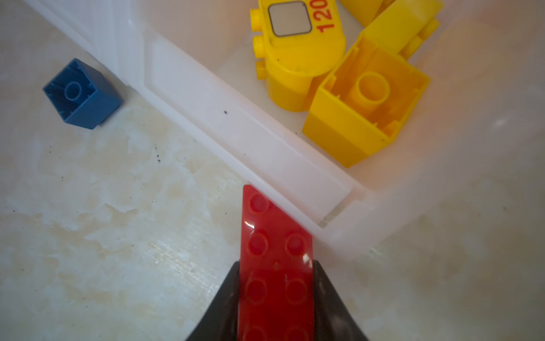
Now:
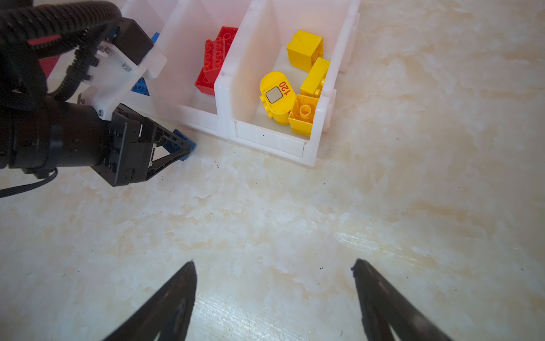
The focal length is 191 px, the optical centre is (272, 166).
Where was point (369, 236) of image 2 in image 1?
out of view
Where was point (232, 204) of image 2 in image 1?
[174, 239]
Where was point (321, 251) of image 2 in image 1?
out of view
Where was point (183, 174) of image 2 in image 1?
[92, 154]
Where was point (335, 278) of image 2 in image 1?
out of view
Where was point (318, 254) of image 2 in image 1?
out of view
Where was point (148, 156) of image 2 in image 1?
moved
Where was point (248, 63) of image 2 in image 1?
out of view
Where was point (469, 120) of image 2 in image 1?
out of view
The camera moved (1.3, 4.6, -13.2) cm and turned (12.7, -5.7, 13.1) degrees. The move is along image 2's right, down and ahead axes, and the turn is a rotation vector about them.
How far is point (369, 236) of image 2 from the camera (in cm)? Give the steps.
In image 1: out of view, so can't triangulate
Depth by eye: about 21.5 cm
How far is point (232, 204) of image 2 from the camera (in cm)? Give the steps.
In image 1: (174, 239)
Lens distortion: small
Corrected for the turn = (174, 239) rotated by (-12.7, 5.7, -13.1) degrees = (211, 309)
Parallax in y = 309 - 204 = 105 px
Pixels from centre = 309 - 166 = 143 px
Depth = (focal length * move down - pixels from centre * move ahead) / parallax = (191 * 4.6 - 143 * (-13.2)) / 105 = (878.6 - (-1887.6)) / 105 = 2766.2 / 105 = 26.3 cm
